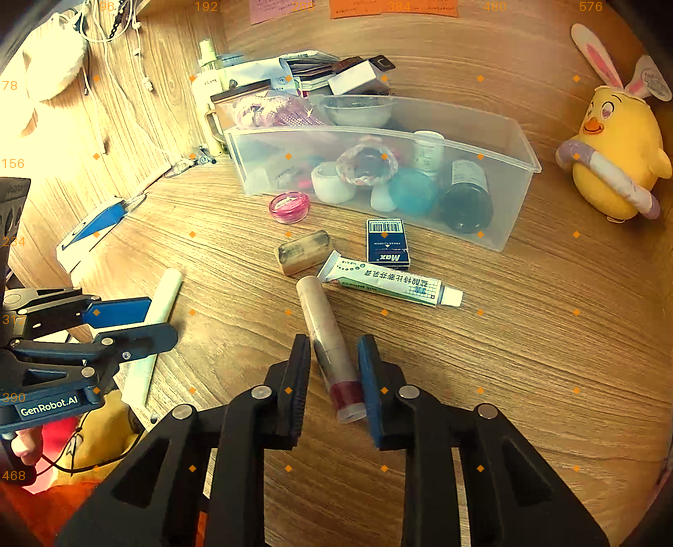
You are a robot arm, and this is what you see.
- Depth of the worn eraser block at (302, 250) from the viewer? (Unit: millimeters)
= 171
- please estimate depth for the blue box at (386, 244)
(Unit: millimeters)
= 171
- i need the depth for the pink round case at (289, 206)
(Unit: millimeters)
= 213
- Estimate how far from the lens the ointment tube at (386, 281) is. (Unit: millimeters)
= 144
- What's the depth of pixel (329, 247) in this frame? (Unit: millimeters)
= 173
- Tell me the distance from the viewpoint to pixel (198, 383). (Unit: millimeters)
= 125
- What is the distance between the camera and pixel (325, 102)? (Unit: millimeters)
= 289
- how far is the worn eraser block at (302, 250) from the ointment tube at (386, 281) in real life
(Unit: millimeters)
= 60
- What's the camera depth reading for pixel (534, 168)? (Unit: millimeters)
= 105
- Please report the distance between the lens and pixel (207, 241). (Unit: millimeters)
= 215
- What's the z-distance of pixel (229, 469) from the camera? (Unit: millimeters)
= 45
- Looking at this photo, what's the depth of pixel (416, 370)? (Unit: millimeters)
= 118
